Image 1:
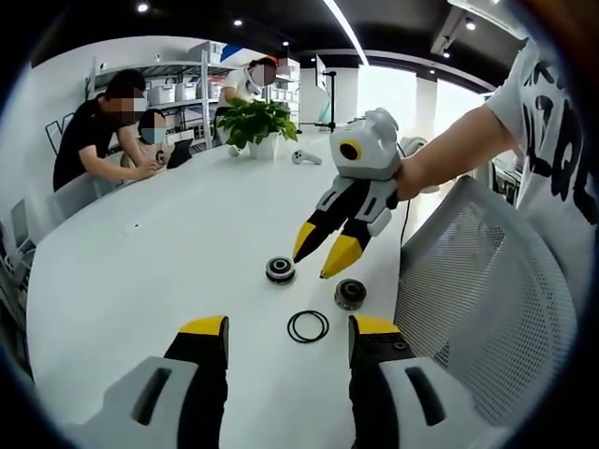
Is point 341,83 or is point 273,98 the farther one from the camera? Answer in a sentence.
The more distant is point 341,83.

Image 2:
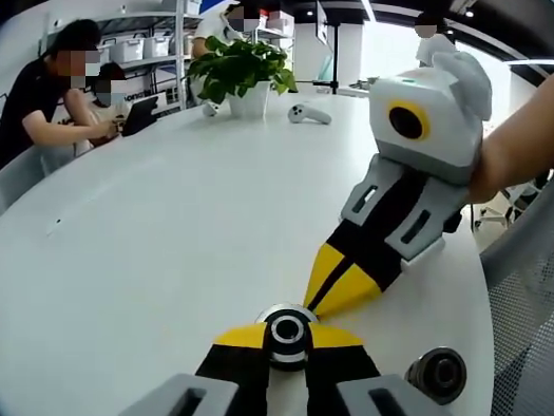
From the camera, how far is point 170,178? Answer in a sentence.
That's 345mm.

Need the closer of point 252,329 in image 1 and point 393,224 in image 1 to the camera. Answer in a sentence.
Point 252,329 in image 1 is closer.

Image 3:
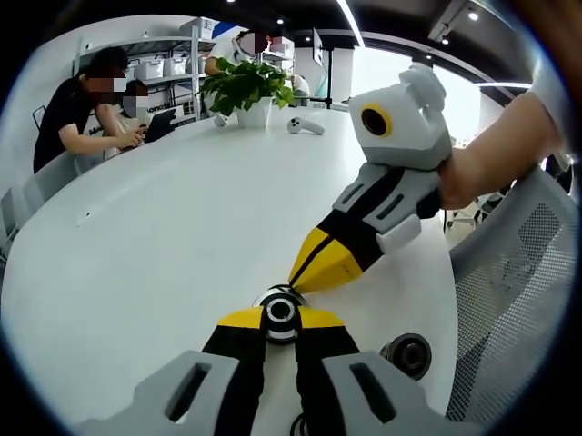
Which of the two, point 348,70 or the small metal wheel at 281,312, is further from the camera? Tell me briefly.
Point 348,70, by depth.

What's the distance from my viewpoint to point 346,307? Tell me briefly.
Around 144mm.

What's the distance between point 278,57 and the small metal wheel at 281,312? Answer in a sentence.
That's roughly 4351mm.

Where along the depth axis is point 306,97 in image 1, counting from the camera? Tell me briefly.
Depth: 4382mm.

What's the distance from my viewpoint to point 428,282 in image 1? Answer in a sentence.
The depth is 245mm.

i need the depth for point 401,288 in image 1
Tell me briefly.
Somewhere near 297mm.

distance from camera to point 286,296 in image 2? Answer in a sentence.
Point 286,296 in image 2 sits about 160mm away.

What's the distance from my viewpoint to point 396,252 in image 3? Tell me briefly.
192mm.

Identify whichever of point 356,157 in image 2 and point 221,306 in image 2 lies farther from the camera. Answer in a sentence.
It would be point 356,157 in image 2.

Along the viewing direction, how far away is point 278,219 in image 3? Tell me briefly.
Close to 235mm.

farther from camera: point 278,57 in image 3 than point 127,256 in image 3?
yes

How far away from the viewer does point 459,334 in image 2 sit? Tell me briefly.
109mm or so.

